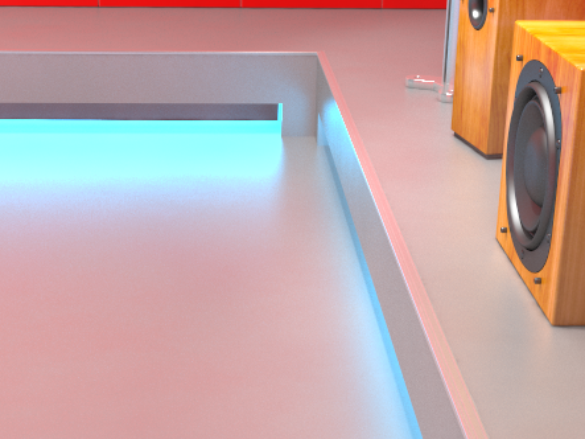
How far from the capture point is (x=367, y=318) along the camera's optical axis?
226 centimetres

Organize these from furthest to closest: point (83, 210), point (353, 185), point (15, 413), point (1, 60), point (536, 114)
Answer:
point (1, 60)
point (83, 210)
point (353, 185)
point (15, 413)
point (536, 114)

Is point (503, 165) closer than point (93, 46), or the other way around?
point (503, 165)

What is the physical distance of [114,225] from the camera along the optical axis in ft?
8.96

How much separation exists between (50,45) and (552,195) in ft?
7.17

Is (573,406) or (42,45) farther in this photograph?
(42,45)

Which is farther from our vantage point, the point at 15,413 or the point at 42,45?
the point at 42,45

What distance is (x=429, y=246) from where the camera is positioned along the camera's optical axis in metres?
1.92

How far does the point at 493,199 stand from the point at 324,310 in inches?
15.6

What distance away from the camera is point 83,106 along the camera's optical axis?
12.0ft

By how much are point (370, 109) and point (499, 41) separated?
53cm

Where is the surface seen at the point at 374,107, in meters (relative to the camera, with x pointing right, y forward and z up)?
(0.19, 2.81, 0.27)

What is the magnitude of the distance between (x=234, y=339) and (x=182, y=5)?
2245 mm

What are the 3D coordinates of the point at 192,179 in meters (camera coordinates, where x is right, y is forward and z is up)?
(-0.26, 3.09, 0.11)

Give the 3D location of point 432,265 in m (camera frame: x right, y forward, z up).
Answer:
(0.22, 1.84, -0.07)

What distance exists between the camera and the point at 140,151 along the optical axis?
3.33m

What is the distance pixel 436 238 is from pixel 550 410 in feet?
1.96

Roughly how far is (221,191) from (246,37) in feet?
2.65

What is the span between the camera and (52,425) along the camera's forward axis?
183 cm

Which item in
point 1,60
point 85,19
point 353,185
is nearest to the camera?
point 353,185

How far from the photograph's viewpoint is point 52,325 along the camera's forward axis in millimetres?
2191

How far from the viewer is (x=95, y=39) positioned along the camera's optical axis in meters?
3.58

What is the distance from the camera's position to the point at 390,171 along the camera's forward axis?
2316mm
